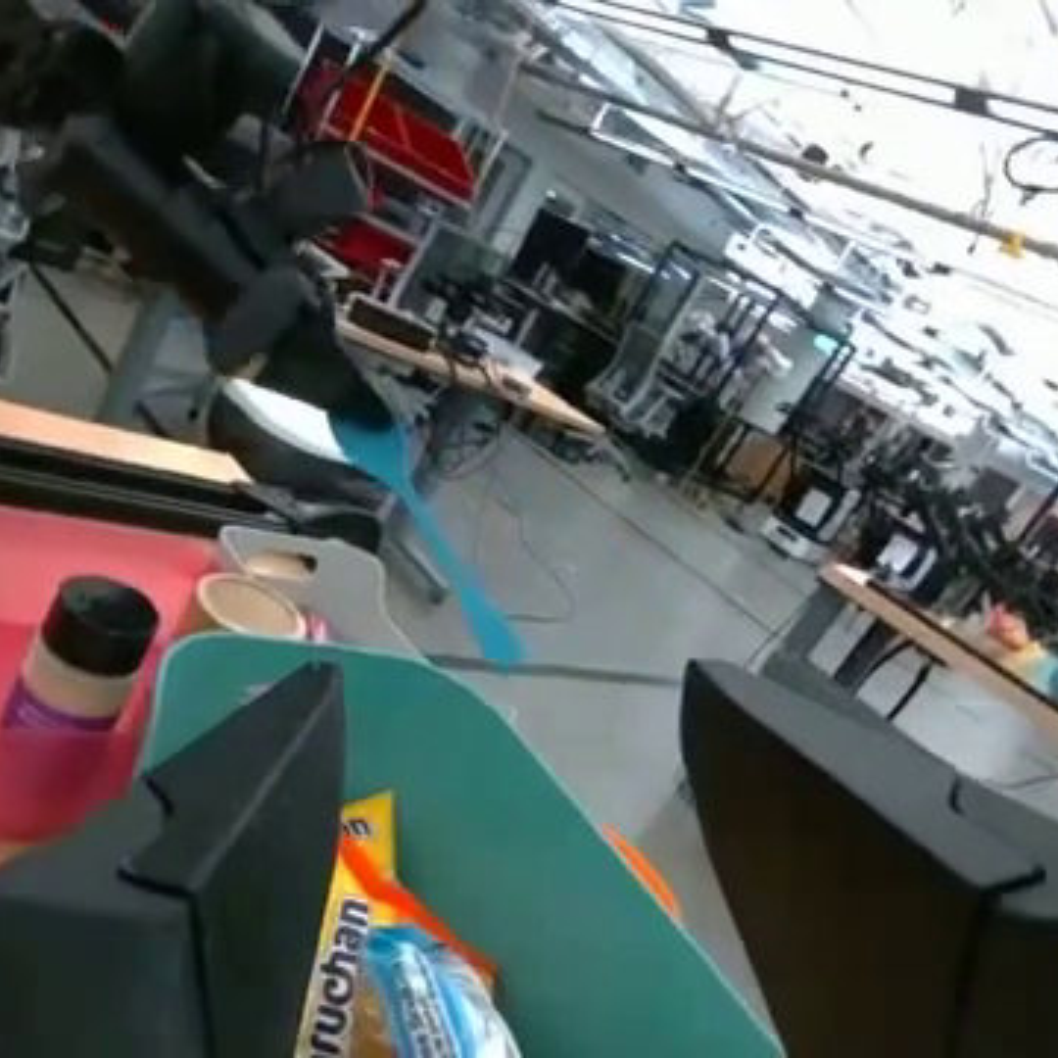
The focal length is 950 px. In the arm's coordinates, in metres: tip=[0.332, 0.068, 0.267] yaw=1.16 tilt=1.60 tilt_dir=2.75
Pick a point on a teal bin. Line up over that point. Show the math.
Teal bin: pixel (504, 794)
Where the gripper would land: below the image
Offset right in the image ≈ 0.112 m
Offset up in the image ≈ 0.293 m
Image right, in the arm's axes = (cos(yaw), sin(yaw)) = (cos(1.16), sin(1.16)) = (0.399, 0.917)
Image up, in the arm's axes = (-sin(yaw), cos(yaw)) = (-0.917, 0.399)
Move = offset right * image right + offset up * image up = 0.112 * (0.399, 0.917) + 0.293 * (-0.917, 0.399) = (-0.224, 0.220) m
Goal = tip + move = (0.332, 0.068) + (-0.224, 0.220) = (0.108, 0.288) m
Length of the move = sqrt((-0.224)^2 + 0.220^2) = 0.314 m
Lined up before moving (within 0.02 m)? 0.314 >= 0.02, so no
